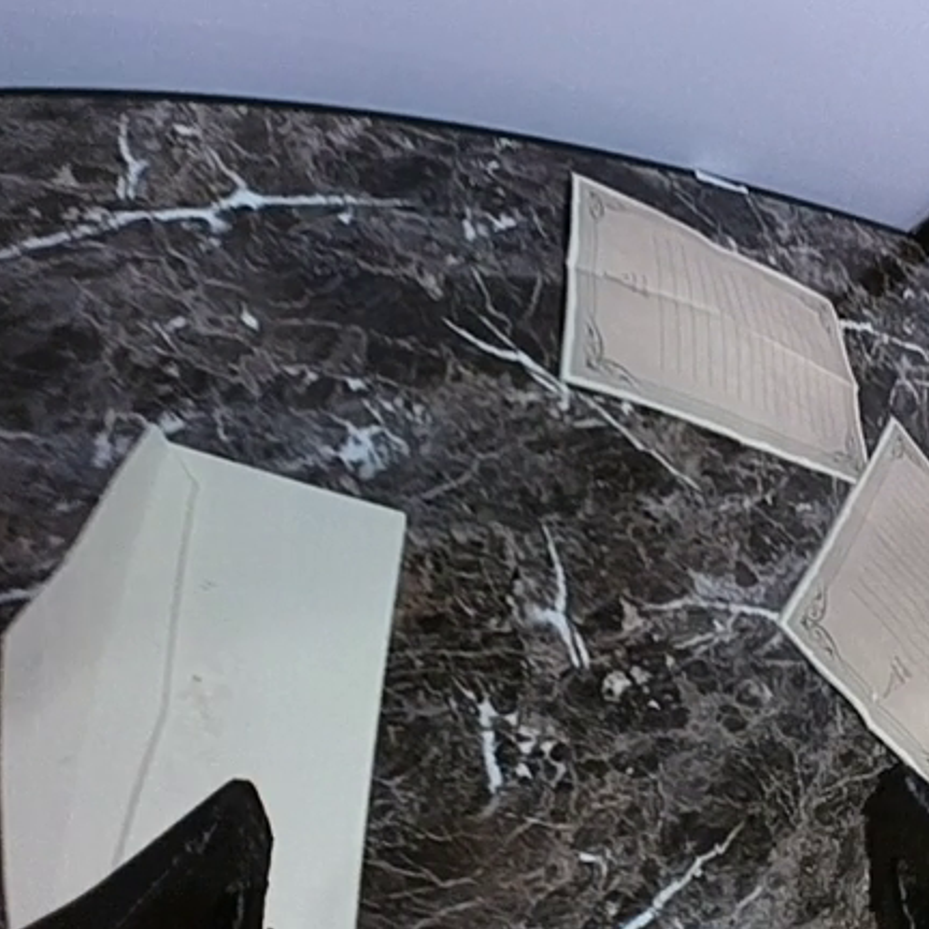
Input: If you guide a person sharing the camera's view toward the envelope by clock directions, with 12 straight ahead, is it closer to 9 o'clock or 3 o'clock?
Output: 9 o'clock
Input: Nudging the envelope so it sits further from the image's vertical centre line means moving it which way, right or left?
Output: left
